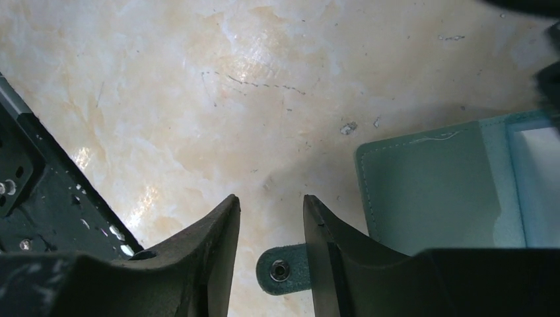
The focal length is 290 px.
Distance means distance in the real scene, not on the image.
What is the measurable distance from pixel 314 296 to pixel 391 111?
98 millimetres

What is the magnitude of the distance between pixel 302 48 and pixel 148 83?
4.24 inches

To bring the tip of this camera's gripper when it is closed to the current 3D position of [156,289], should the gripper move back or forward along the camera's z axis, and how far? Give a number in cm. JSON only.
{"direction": "back", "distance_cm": 10.1}

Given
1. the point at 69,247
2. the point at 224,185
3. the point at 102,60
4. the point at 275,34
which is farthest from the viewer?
the point at 69,247

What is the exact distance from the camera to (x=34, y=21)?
22.0 centimetres

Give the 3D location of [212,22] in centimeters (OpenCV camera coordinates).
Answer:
(-4.2, -8.5, 17.4)

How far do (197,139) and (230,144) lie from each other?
0.02 meters

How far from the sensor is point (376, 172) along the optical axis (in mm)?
133

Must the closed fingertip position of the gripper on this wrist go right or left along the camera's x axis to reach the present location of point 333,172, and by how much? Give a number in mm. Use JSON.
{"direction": "right", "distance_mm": 34}

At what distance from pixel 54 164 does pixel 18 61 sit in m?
0.09

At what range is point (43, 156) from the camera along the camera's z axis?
0.753 feet

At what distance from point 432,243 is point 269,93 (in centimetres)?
11.6

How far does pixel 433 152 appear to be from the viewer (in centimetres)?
13.2

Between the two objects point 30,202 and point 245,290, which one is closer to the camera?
point 245,290

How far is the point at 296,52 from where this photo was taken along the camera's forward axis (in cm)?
16.0

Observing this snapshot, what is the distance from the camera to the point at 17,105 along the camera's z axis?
23.7 centimetres

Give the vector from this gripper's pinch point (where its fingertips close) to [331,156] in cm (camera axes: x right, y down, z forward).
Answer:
(3.3, -2.3, 1.1)

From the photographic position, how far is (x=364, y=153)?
134 millimetres

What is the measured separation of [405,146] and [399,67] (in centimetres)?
4.3

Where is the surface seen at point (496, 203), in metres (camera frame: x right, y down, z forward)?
(0.101, 0.020, 0.131)

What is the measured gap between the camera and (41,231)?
0.23 metres

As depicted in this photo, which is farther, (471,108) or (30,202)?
(30,202)

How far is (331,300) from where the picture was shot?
3.10 inches

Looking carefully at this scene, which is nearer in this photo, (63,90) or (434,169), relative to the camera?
(434,169)

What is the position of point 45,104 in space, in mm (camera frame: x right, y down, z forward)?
(-188, -45, 226)

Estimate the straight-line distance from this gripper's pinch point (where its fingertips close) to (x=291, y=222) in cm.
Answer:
3.0

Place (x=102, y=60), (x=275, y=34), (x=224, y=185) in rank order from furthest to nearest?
(x=102, y=60), (x=224, y=185), (x=275, y=34)
